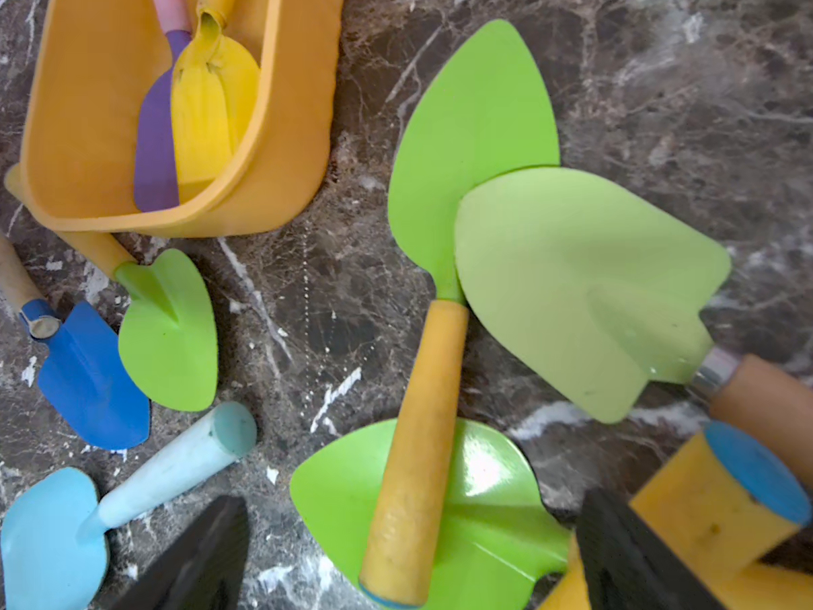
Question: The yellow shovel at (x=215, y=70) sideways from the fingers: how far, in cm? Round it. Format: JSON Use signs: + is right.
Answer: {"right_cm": -10}

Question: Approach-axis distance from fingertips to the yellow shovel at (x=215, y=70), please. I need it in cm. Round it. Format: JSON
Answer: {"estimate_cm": 19}

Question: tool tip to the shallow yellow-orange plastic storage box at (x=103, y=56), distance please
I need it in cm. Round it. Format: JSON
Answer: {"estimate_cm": 30}

